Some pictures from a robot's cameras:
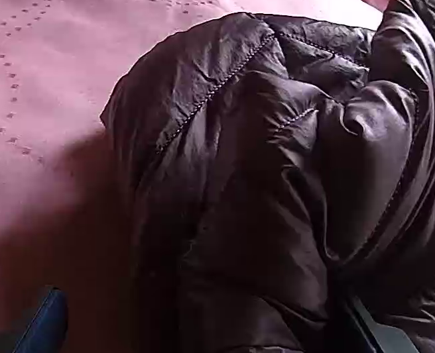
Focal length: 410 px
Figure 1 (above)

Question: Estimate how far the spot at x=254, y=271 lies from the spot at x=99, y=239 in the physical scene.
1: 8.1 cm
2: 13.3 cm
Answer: 1

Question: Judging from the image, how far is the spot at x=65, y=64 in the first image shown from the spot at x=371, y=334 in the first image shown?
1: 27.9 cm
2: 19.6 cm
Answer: 2

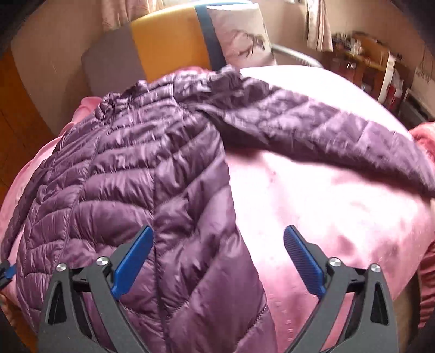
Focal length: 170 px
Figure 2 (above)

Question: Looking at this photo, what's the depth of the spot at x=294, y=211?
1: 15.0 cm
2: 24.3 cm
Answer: 1

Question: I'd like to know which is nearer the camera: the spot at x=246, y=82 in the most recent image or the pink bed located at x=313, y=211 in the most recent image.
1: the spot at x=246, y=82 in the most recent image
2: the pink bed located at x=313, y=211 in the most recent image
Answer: 2

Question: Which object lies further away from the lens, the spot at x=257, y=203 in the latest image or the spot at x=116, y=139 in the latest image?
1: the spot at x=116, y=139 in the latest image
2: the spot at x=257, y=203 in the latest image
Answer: 1

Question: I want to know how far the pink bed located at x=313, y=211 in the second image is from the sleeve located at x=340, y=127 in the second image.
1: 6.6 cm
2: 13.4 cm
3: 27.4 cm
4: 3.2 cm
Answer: 2

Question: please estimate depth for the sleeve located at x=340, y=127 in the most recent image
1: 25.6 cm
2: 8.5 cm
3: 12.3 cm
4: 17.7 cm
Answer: 4

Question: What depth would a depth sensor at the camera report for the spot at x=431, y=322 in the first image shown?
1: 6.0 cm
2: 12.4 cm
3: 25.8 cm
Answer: 2

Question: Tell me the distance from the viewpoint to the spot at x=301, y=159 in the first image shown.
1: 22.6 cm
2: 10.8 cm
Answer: 2

